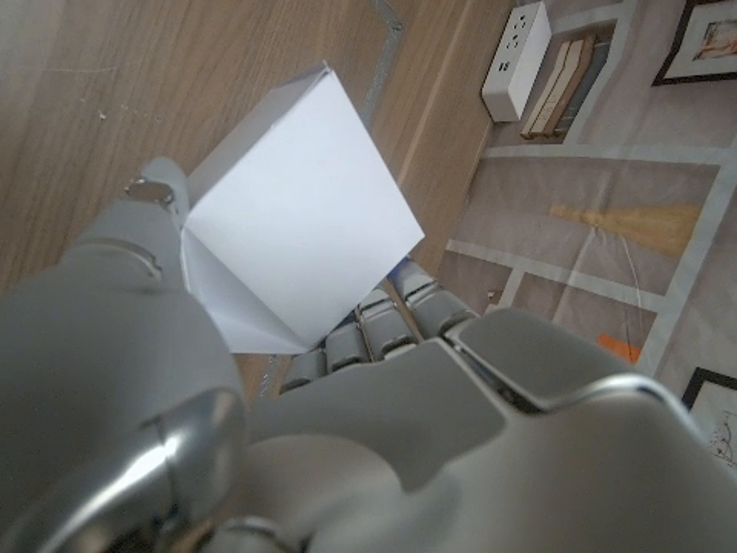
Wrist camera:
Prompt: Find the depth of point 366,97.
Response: About 39.8 cm

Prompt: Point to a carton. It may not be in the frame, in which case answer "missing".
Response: 290,215

